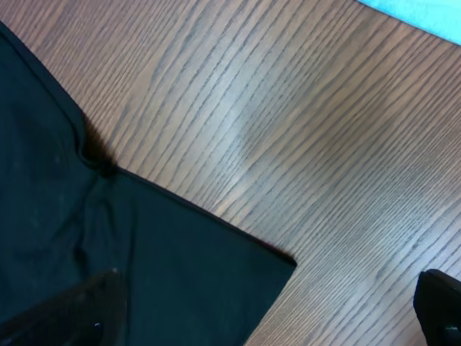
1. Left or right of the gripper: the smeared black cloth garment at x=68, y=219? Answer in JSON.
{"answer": "left"}
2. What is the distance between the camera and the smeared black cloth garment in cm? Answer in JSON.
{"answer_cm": 30.7}
